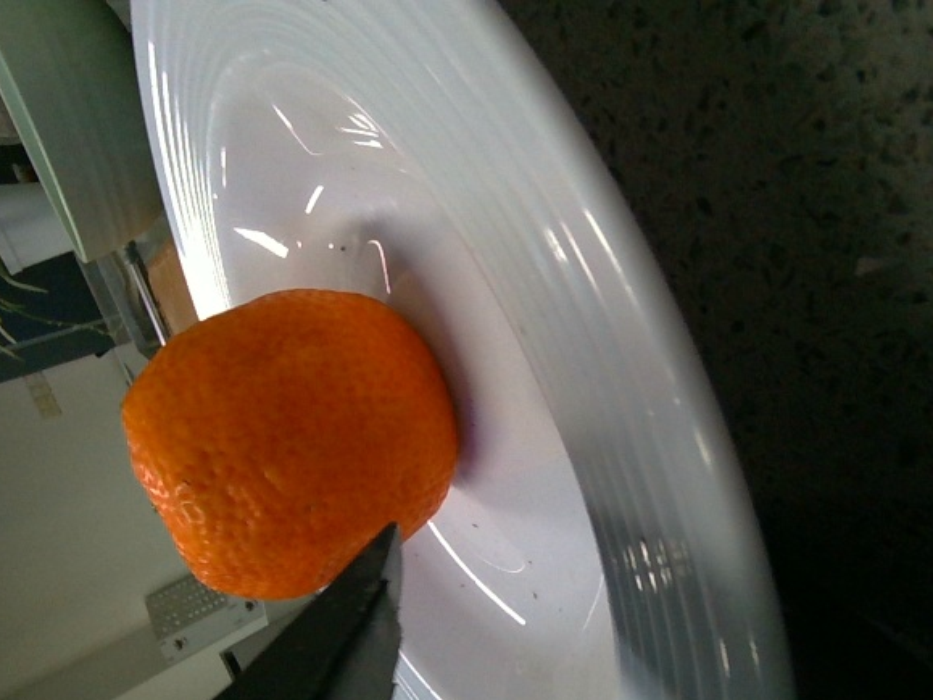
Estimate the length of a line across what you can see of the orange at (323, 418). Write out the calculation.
Physical size ~ 6.4 cm
Edge pixels: (158, 511), (432, 357)
Apparent size = sqrt((432 - 158)**2 + (511 - 357)**2) = 314 px
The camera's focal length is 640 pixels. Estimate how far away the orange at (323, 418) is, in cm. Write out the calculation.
Depth = focal length * physical size / apparent size = 640 * 6.4 / 314 = 13.0 cm
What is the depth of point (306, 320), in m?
0.134
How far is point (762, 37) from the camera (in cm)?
6.6
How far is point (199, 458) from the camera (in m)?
0.120
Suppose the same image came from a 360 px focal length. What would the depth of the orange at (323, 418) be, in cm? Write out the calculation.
Depth = focal length * physical size / apparent size = 360 * 6.4 / 314 = 7.3 cm
